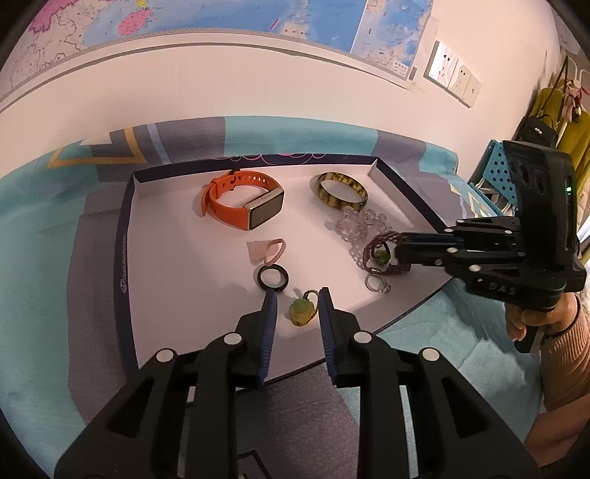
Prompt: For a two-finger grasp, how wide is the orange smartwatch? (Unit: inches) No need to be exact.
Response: Approx. 3 inches

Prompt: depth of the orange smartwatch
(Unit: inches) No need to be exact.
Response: Approx. 7 inches

